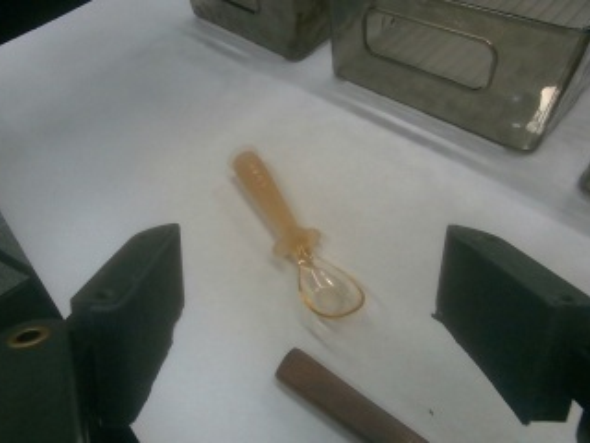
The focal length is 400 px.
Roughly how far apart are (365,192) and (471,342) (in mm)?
157

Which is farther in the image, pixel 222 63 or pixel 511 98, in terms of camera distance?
pixel 222 63

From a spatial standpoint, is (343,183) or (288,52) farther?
(288,52)

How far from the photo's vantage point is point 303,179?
251 mm

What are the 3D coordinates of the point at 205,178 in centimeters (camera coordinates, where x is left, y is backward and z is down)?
(5.9, -26.3, -2.9)

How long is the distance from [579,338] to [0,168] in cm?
36.1

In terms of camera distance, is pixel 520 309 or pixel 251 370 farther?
pixel 251 370

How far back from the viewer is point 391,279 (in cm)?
20.5

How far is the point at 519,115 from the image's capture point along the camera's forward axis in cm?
22.2

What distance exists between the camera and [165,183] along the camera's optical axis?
0.265 metres

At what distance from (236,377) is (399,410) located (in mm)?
72

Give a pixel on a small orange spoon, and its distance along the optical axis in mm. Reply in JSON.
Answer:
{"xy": [288, 231], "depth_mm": 224}

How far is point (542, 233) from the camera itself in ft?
0.688

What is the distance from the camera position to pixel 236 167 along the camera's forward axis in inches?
10.04

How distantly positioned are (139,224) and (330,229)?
12.0 centimetres

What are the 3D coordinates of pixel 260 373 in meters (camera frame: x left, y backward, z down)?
(0.016, -0.185, 0.070)

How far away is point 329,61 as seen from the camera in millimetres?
321

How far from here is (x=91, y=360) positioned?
0.064 metres

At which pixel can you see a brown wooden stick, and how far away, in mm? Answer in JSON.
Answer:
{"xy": [343, 407], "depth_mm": 164}
